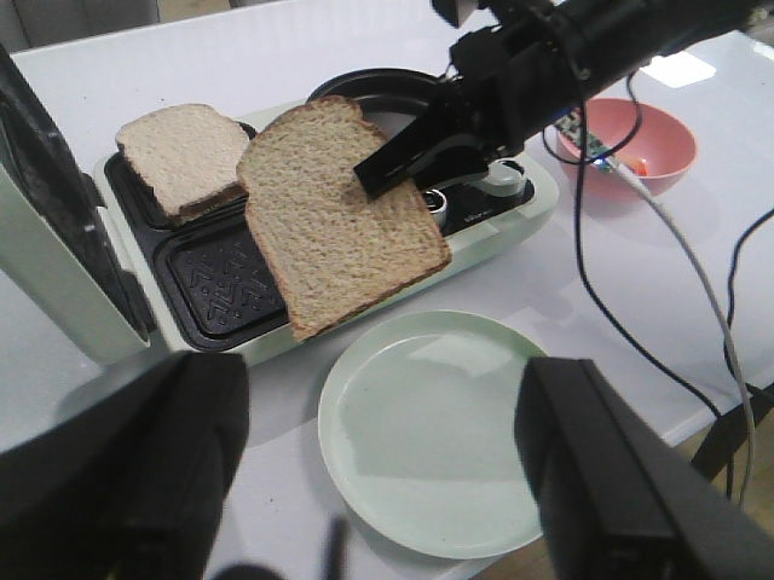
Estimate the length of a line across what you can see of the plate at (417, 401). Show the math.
Real span ≈ 17.8 cm
Opposite edges: (427, 554), (432, 310)
Apparent span = sqrt((432 - 427)^2 + (554 - 310)^2) = 244 px
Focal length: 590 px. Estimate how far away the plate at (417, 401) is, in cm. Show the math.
Distance from the camera = focal length * real span / apparent span = 590 * 17.8 / 244 = 43.0 cm
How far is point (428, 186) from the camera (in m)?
0.369
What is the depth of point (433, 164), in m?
0.356
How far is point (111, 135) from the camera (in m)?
0.657
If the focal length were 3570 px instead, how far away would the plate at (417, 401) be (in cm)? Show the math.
Distance from the camera = focal length * real span / apparent span = 3570 * 17.8 / 244 = 260.4 cm
